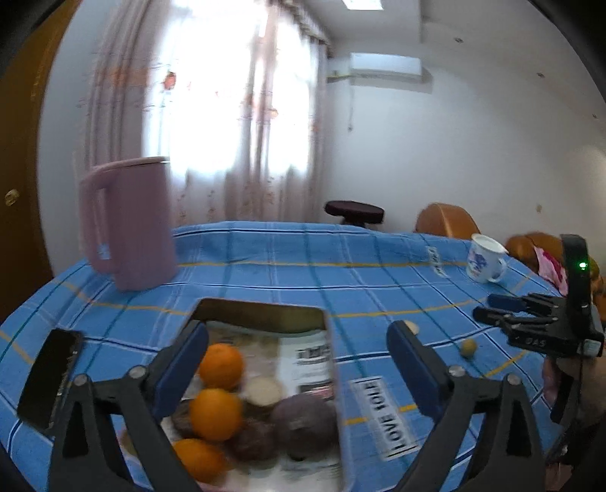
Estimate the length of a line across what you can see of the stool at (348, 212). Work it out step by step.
Actual span: about 57.4 cm
Endpoints: (324, 208), (383, 218)
Span in pixels = sqrt((383 - 324)^2 + (218 - 208)^2) = 60 px
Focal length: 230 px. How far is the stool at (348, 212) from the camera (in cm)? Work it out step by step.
Depth = focal length * actual span / span in pixels = 230 * 57.4 / 60 = 220.0 cm
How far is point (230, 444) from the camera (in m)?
0.121
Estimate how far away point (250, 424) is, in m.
0.133
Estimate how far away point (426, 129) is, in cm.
195.1
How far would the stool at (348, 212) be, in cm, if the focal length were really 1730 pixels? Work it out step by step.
Depth = focal length * actual span / span in pixels = 1730 * 57.4 / 60 = 1655.0 cm
